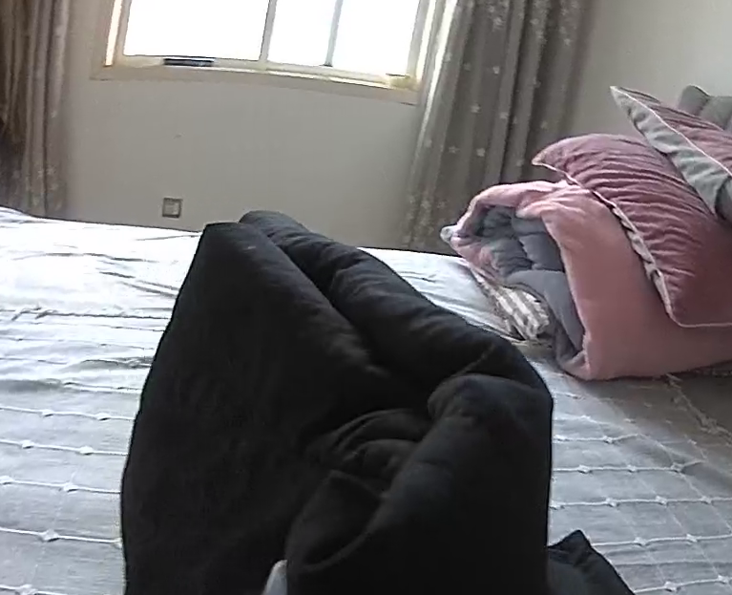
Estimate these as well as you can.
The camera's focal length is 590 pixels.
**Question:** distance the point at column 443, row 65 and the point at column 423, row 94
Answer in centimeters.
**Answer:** 20.5cm.

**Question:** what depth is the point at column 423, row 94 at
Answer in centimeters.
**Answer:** 245.1cm.

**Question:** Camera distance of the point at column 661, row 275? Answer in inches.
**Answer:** 31.2in.

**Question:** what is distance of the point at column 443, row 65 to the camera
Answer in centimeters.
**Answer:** 226.7cm.

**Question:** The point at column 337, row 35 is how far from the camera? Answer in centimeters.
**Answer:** 246.6cm.

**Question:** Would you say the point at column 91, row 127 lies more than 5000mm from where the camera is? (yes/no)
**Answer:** No.

